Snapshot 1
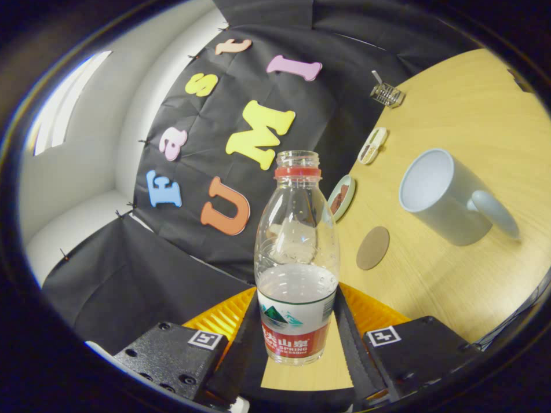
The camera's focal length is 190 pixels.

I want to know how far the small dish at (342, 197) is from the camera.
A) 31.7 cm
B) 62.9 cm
B
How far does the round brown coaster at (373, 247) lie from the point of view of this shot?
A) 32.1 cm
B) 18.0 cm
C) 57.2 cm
A
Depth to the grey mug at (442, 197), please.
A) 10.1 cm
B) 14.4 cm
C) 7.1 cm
A
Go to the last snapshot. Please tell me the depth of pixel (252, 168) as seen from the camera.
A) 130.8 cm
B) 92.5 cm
B
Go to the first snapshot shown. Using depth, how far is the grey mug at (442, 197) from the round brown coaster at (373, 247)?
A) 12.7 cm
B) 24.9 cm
B
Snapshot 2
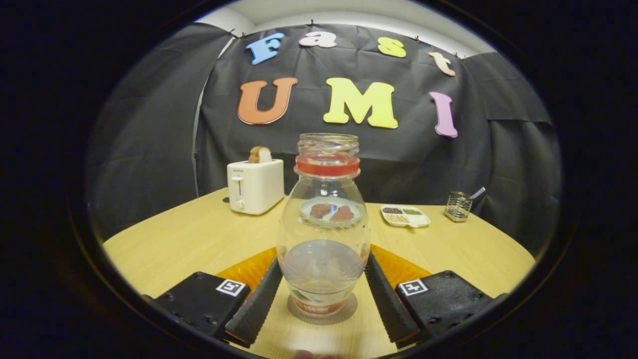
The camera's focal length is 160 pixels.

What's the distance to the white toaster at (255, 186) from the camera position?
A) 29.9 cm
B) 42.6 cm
B
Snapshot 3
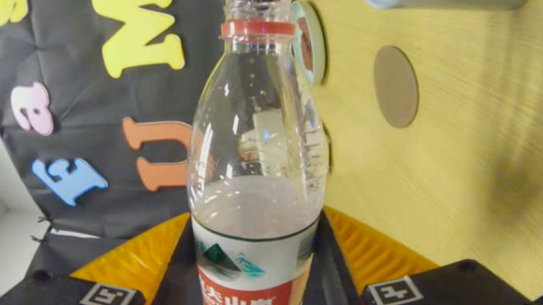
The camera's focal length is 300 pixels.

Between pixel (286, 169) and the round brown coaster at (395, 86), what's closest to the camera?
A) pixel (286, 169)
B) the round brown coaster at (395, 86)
A
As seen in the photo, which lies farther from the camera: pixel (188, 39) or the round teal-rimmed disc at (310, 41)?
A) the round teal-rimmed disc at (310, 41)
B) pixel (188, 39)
B
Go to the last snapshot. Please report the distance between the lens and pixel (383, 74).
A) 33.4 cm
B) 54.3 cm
A
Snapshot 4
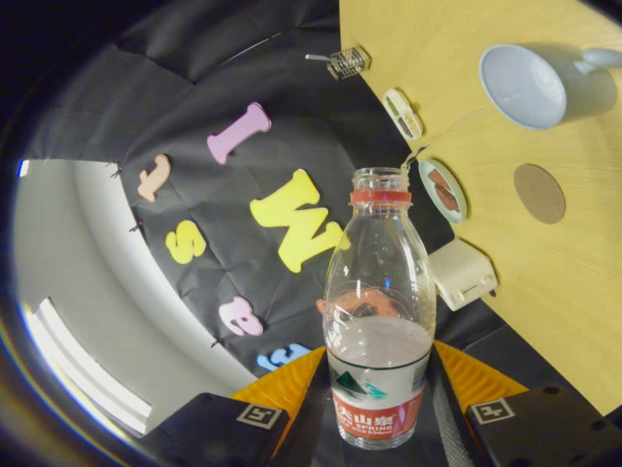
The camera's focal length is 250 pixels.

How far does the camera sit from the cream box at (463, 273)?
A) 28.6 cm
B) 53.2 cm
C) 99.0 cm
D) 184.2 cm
B
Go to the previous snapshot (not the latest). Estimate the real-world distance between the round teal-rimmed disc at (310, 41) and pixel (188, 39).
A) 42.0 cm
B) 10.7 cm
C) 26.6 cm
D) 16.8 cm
A
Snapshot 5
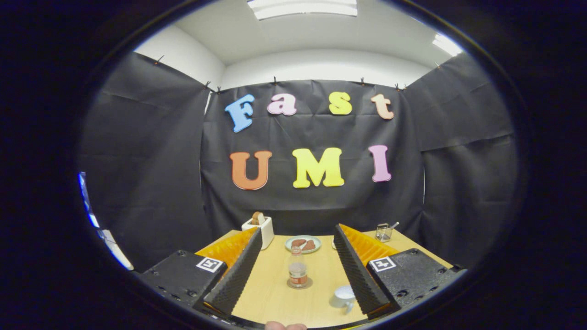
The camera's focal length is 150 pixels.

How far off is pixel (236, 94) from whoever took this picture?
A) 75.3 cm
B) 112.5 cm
B
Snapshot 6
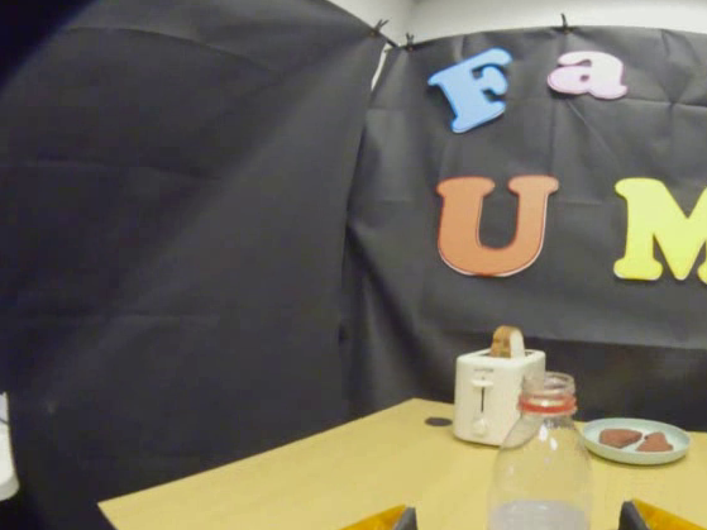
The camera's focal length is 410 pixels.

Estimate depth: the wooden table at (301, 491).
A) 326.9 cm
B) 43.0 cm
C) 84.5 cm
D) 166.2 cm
B
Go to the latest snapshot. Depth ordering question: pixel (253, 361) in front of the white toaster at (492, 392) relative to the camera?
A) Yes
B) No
B
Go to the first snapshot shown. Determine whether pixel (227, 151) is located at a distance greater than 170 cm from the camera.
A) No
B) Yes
A
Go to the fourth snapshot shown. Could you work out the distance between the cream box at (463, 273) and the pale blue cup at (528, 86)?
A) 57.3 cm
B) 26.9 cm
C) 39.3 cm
A
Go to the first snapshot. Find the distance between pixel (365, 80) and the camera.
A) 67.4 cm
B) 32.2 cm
A
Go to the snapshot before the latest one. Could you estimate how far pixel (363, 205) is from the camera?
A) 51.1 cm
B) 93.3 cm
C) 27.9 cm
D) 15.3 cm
B
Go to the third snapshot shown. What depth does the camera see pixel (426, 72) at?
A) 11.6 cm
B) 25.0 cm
B
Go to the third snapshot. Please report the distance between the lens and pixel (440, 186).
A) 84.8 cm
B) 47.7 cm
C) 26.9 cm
C
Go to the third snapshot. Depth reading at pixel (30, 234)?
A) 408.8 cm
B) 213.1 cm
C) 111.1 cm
C
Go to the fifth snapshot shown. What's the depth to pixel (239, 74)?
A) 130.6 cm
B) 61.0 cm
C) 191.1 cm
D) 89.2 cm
A
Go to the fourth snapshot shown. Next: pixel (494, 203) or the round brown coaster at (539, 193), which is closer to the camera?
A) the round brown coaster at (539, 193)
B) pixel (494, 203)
A
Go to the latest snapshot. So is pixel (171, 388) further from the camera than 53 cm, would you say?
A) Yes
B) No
A
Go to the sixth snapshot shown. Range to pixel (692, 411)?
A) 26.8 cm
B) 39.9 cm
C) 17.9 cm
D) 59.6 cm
D
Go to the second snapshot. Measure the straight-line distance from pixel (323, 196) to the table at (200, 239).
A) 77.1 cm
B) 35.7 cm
B
